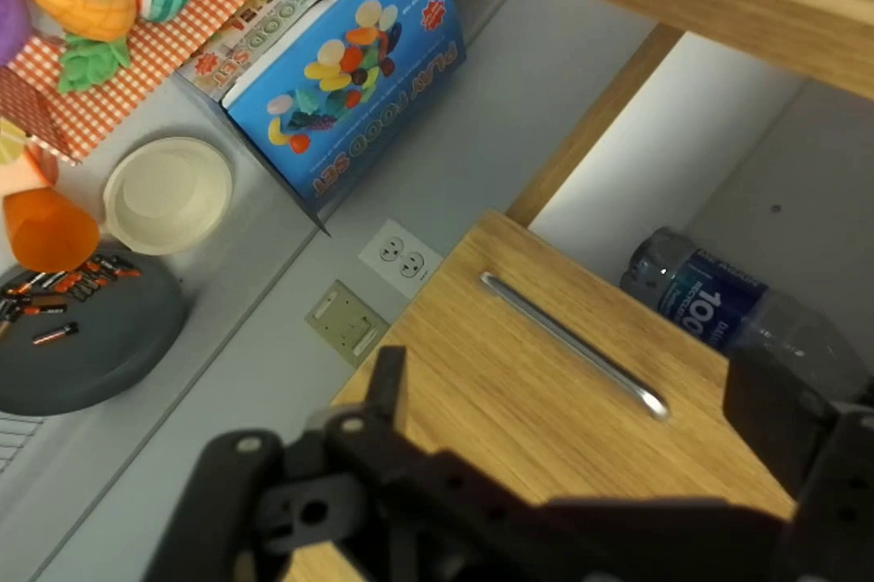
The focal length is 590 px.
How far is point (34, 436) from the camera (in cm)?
81.3
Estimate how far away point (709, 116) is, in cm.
45.0
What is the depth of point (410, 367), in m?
0.320
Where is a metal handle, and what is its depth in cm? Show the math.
Location: (619, 374)
Opposite edges: (486, 272), (668, 415)
Size in the image = sqrt((668 - 486)**2 + (415 - 272)**2) = 231 px
Actual size ~ 10.5 cm
Depth = focal length * actual size / size in the image = 590 * 10.5 / 231 = 26.8 cm
